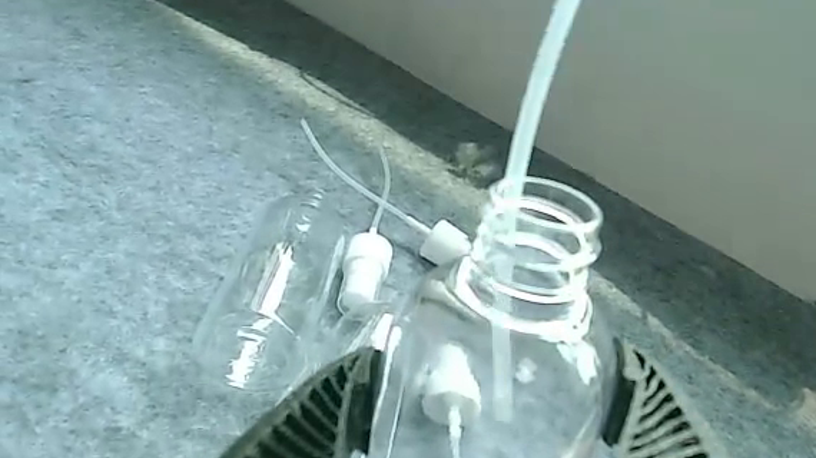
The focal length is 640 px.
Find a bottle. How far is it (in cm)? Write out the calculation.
Location: (494, 388)
Endpoints: (383, 366), (604, 413)
Span in the image = sqrt((604 - 383)^2 + (413 - 366)^2) = 226 px
Real span: about 4.5 cm
Depth = focal length * real span / span in the image = 640 * 4.5 / 226 = 12.7 cm
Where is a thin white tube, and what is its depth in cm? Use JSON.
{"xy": [367, 193], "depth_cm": 38.6}
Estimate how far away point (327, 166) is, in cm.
39.3
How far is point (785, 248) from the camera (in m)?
0.435
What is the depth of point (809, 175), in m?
0.413
